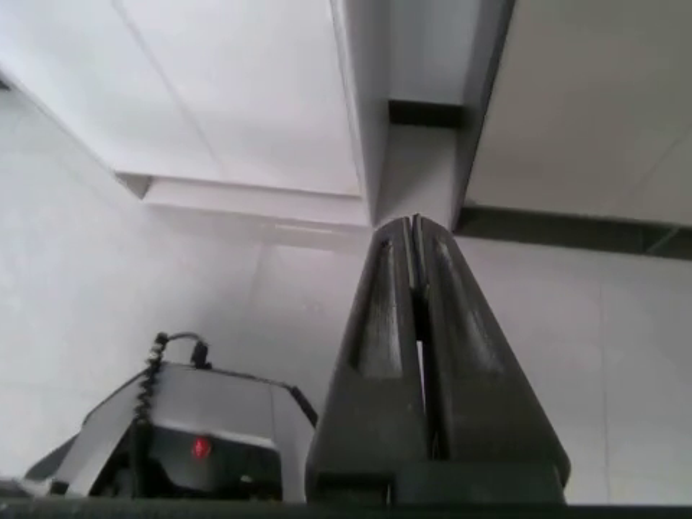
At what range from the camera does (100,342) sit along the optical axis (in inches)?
37.94

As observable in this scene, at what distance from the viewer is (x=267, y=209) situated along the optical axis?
1.00 metres

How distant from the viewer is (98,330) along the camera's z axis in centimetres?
96.8

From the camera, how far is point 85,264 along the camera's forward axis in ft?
3.27

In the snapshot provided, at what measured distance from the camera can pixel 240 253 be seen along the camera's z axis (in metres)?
0.98

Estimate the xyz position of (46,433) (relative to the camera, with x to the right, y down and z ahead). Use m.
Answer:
(-0.572, 0.334, 0.937)

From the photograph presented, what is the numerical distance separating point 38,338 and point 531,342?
0.97 m

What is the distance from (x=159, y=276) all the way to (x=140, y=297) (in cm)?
5.6

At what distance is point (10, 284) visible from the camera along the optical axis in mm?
1001

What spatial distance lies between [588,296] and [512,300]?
15.3 cm

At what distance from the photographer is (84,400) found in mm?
946

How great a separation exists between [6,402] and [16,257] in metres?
0.29

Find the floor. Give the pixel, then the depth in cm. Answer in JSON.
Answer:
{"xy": [78, 247], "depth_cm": 100.7}

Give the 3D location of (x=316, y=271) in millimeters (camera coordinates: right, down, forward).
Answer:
(-59, 25, 960)

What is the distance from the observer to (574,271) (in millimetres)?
922
